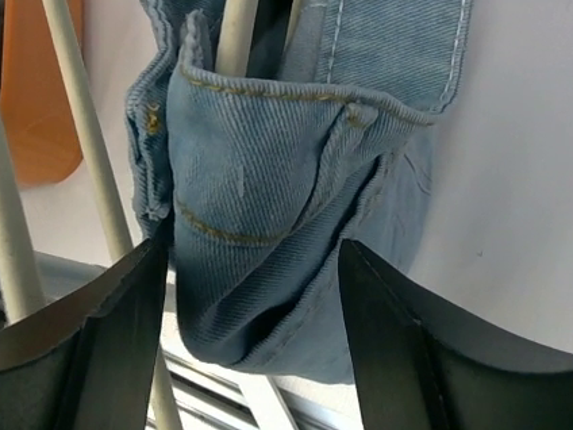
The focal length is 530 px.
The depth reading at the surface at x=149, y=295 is 12.5 cm.
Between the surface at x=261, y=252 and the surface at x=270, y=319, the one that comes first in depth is the surface at x=261, y=252.
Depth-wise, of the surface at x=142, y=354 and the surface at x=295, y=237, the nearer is the surface at x=142, y=354.
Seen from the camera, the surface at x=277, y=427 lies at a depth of 51.2 cm.
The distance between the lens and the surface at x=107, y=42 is 66.0 cm.
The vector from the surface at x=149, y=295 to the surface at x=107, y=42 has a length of 62.0 cm.
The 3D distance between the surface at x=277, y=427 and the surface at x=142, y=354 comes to 43.1 cm.
